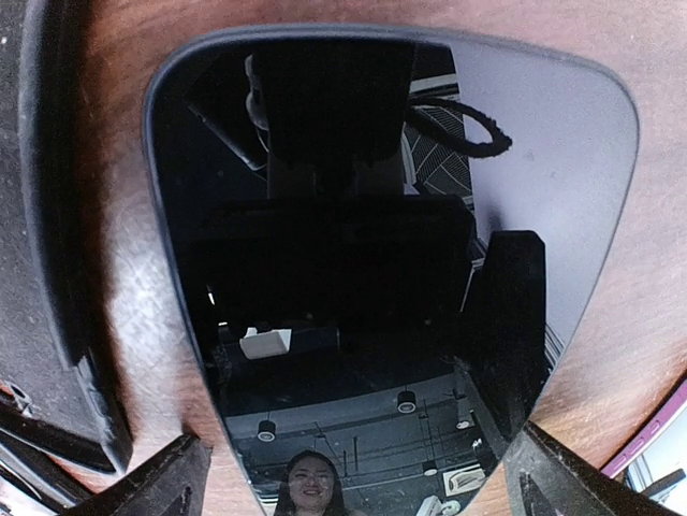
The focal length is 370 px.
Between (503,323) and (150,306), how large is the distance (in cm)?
7.0

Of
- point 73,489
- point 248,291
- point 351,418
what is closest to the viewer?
point 248,291

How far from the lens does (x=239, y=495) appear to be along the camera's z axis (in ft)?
0.367

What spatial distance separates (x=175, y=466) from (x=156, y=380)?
0.024 m

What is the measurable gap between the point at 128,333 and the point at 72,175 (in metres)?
0.036

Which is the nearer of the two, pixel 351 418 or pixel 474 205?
pixel 474 205

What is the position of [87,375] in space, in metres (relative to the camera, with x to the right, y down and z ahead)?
(-0.060, 0.028, 0.066)

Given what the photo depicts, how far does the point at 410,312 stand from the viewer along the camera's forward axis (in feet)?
0.214

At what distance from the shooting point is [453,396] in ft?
0.260

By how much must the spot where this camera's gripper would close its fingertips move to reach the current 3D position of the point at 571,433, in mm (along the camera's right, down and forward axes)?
(74, 6, 6)

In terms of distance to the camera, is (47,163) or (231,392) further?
(231,392)

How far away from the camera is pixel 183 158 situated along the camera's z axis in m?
0.049

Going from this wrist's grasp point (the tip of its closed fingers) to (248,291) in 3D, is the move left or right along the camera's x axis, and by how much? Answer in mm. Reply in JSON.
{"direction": "left", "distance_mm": 19}

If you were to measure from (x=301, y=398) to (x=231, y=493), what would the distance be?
0.075m

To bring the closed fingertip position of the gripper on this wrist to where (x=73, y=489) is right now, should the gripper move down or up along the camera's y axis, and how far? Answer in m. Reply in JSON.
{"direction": "down", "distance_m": 0.067}

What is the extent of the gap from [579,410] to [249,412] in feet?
0.314

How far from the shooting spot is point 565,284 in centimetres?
6.3

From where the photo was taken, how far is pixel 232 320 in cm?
6.5

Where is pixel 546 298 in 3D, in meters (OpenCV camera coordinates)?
(0.039, 0.008, 0.065)

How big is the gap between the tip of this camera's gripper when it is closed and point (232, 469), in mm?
42

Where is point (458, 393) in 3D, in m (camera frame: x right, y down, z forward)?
(0.026, 0.032, 0.079)

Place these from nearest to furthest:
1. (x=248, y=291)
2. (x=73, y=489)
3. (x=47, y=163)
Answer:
(x=47, y=163)
(x=248, y=291)
(x=73, y=489)

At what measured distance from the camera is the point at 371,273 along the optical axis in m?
0.060

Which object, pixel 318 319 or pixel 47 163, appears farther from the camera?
pixel 318 319

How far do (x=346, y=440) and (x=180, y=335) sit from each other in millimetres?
50

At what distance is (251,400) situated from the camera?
7.8 centimetres

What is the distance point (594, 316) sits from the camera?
2.70 inches
